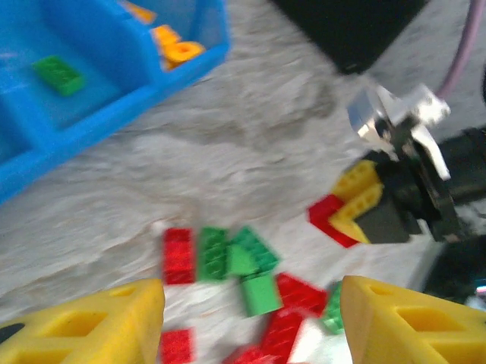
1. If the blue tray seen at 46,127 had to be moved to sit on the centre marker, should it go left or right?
right
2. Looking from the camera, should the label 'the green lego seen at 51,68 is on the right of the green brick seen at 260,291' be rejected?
yes
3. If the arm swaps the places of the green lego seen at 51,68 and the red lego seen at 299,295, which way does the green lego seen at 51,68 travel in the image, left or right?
right
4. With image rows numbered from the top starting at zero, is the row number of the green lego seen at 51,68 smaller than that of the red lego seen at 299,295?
yes
